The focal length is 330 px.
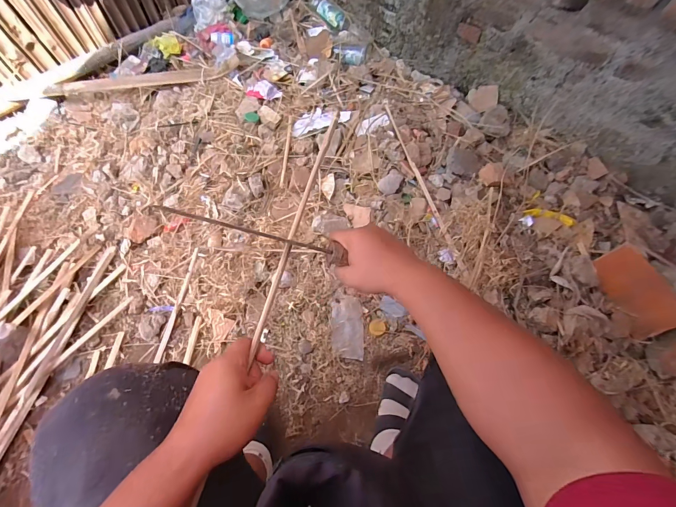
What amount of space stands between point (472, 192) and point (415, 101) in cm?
39.2

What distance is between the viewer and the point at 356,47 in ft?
3.742

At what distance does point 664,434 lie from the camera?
0.680 m

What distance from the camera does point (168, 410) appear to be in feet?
1.124

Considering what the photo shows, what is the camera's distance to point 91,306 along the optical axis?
80.2 cm

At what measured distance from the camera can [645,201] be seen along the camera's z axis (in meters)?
0.958

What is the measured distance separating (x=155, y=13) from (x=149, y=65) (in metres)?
0.226

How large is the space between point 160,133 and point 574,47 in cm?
117.9

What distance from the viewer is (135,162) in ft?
3.114

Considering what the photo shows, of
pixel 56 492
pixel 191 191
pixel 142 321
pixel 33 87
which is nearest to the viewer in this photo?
pixel 56 492

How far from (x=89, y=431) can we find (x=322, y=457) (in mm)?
220

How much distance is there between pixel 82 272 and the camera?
838 mm

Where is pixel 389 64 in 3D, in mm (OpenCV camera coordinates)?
(182, -666, 1153)

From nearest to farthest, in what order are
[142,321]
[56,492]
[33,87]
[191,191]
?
1. [56,492]
2. [142,321]
3. [191,191]
4. [33,87]

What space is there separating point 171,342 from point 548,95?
1233 millimetres

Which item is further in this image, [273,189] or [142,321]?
[273,189]

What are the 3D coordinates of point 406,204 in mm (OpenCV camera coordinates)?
(190, -136, 902)

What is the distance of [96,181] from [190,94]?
0.400 metres

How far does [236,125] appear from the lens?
1016 millimetres

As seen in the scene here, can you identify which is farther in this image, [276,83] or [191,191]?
[276,83]

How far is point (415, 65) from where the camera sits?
3.731 ft

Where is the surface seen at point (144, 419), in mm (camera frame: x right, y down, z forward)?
(-193, 165, 326)

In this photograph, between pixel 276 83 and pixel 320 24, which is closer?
pixel 276 83
